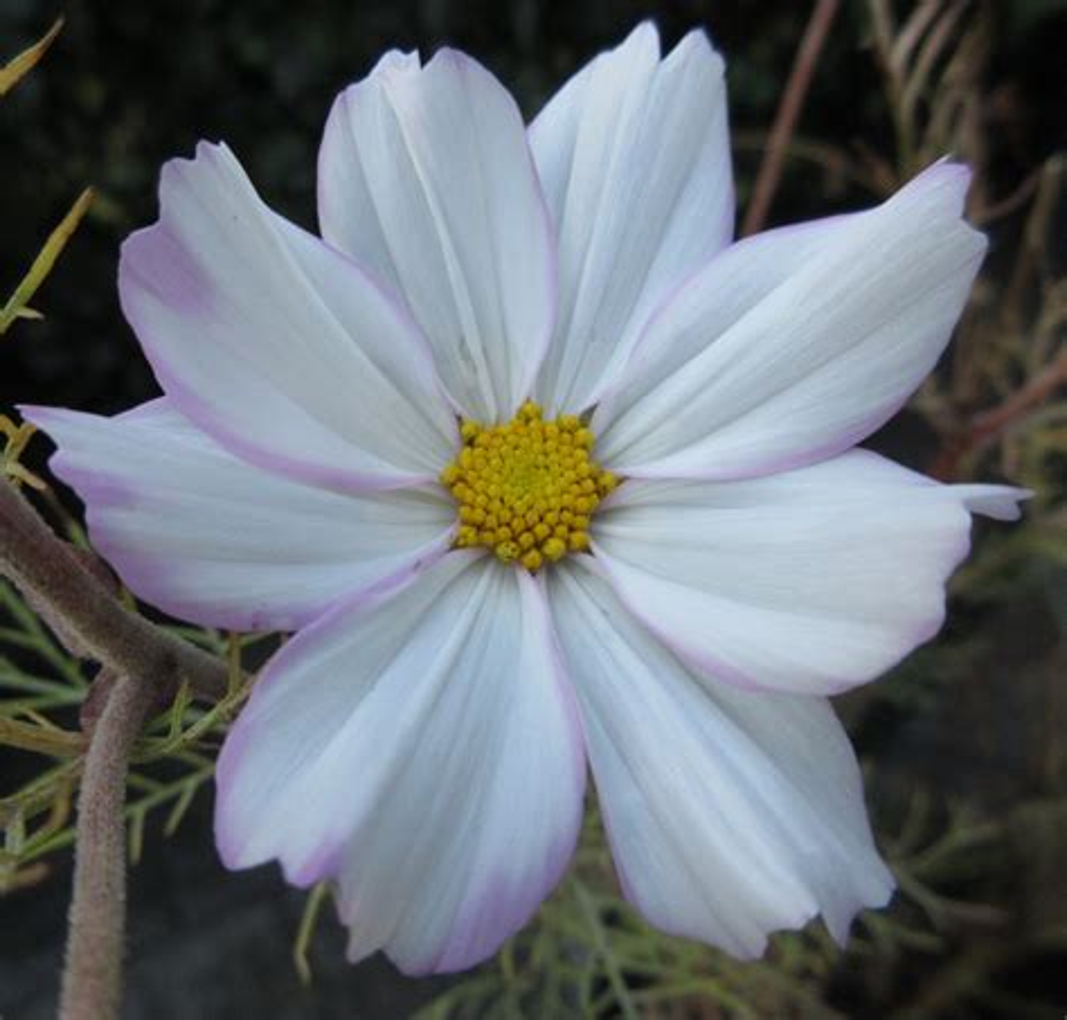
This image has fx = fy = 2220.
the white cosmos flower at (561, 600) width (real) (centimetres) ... 7.2
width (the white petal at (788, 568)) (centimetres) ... 1.6
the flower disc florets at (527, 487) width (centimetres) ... 1.3
